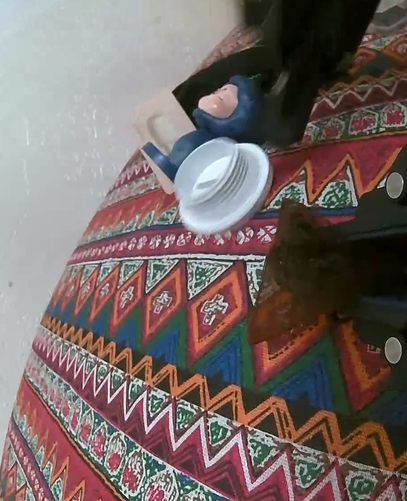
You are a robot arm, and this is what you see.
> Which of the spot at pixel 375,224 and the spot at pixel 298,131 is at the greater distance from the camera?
The spot at pixel 298,131
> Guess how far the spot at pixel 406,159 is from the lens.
0.059 m
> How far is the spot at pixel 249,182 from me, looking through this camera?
0.169 m
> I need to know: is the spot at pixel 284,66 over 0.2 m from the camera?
No
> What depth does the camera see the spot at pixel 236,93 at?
0.170 m
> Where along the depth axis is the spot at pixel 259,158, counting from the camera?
0.171 m
